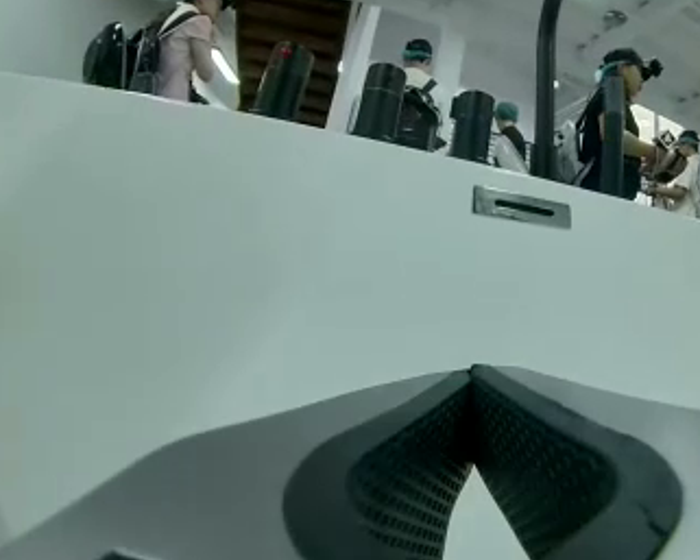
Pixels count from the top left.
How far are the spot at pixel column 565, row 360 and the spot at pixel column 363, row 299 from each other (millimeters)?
200mm
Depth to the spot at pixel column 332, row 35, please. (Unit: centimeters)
309.7cm
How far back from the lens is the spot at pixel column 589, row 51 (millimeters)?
2230mm
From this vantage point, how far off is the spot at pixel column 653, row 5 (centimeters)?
127.2cm
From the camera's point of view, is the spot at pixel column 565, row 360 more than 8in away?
yes
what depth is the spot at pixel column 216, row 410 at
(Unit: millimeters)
274mm
